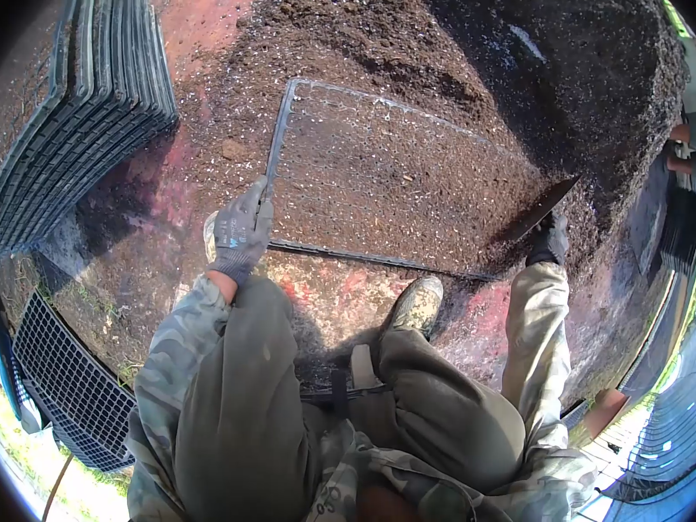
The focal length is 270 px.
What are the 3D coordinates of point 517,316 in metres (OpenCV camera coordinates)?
(0.268, 0.088, 0.358)

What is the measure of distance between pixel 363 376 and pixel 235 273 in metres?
0.287

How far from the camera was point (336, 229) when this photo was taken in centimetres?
43.2

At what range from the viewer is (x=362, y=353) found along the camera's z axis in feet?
1.621

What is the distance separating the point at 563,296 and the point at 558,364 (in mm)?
150

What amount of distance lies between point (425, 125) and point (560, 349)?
0.399m

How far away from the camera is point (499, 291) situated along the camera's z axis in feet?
1.956

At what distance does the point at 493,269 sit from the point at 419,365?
0.975 ft

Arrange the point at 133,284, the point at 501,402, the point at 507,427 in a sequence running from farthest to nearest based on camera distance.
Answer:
1. the point at 133,284
2. the point at 501,402
3. the point at 507,427

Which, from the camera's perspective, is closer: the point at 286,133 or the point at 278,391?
the point at 278,391

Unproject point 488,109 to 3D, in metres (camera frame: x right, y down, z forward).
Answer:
(0.253, -0.279, 0.383)

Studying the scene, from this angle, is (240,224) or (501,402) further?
(240,224)

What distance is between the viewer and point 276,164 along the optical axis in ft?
1.260

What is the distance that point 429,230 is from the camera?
17.92 inches

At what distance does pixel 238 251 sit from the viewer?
1.175 ft

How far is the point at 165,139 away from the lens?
1.193 feet

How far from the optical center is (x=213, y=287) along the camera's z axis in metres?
0.325

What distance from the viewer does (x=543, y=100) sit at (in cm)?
37.6

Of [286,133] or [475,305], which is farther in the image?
[475,305]

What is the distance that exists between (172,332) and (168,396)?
90 millimetres

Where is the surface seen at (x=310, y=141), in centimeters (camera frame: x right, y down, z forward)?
(-5.8, -18.2, 37.8)

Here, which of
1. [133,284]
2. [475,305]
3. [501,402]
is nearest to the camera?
[501,402]

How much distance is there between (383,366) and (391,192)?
303mm
